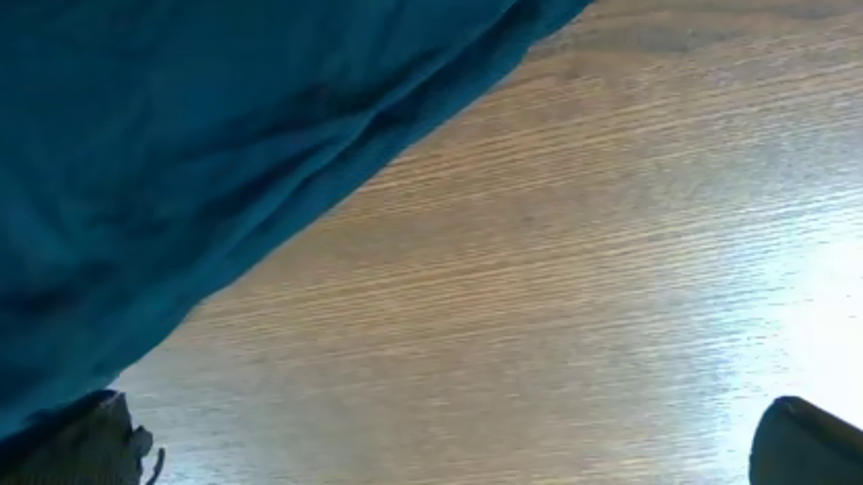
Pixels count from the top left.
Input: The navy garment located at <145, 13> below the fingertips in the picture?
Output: No.
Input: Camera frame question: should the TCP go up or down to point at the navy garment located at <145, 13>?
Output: Up.
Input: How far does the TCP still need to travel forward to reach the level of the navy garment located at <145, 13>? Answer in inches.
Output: About 8.7 inches.
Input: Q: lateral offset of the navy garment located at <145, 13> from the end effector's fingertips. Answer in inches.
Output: Left by 5.2 inches.
